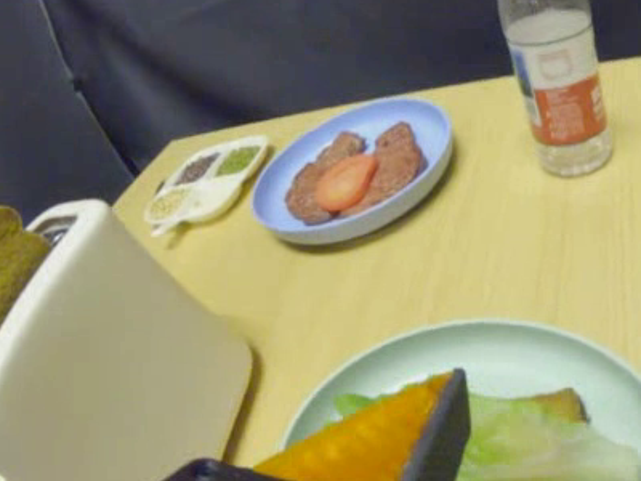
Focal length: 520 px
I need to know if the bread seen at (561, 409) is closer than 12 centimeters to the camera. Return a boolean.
false

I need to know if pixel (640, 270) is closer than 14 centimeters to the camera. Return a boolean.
false

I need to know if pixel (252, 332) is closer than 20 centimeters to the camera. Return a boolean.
false

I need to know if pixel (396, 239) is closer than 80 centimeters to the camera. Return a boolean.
true

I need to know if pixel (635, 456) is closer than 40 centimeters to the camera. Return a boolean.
true

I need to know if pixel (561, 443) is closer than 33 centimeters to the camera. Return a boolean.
true

